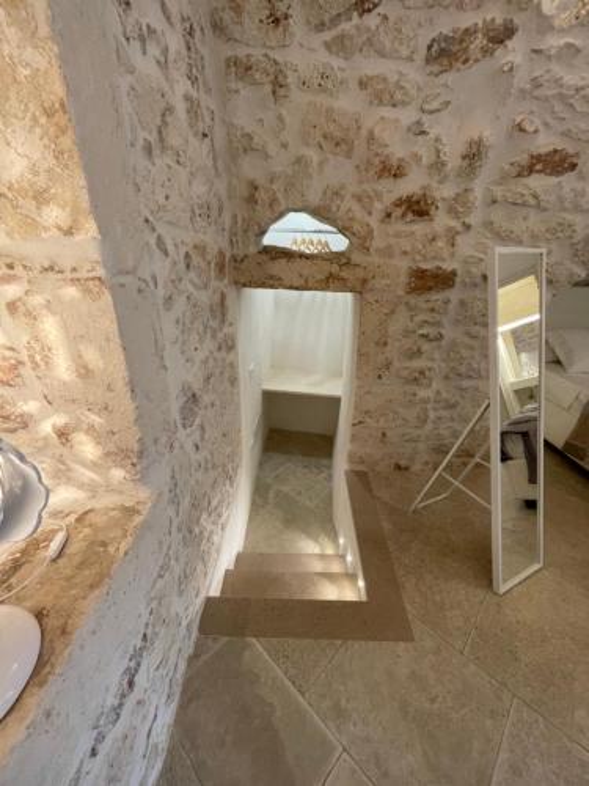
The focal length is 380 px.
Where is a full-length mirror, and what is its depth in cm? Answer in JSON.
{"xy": [517, 412], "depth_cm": 179.1}
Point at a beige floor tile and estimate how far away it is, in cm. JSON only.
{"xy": [442, 565], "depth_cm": 192.7}
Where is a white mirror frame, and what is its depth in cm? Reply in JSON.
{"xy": [498, 425], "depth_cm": 162.9}
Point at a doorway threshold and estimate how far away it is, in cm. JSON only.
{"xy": [321, 610], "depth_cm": 171.8}
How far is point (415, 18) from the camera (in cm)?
145.6
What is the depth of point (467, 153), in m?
1.666
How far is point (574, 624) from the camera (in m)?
1.673
